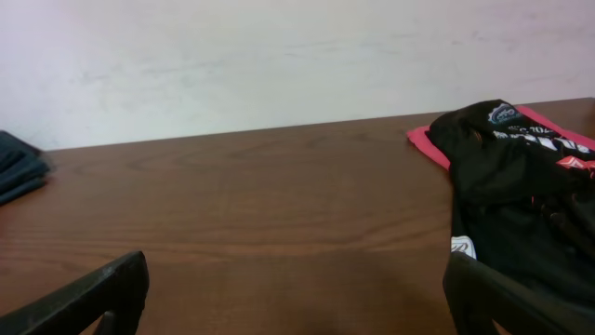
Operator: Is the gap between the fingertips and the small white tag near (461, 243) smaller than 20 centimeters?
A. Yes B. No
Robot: B.
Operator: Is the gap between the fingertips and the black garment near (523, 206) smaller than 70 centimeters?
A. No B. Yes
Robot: B.
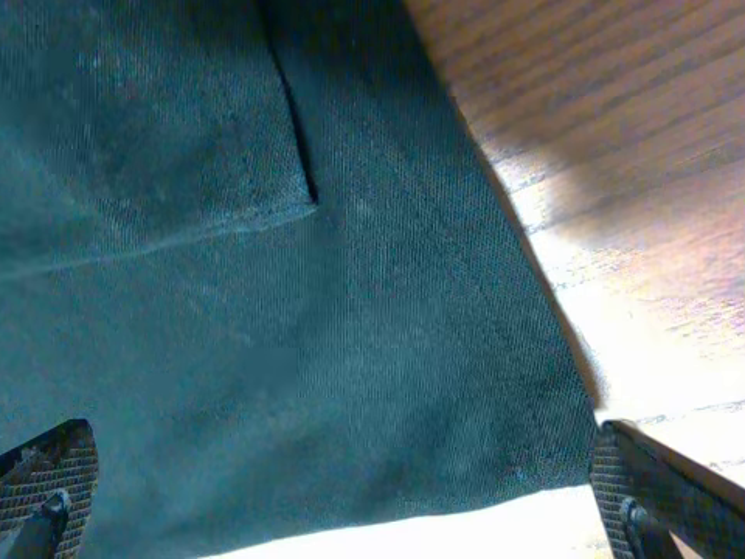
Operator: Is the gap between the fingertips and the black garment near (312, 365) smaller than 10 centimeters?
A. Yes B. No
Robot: A.
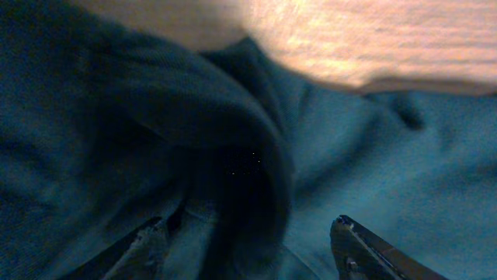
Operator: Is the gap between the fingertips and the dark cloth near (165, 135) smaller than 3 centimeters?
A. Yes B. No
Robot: B.
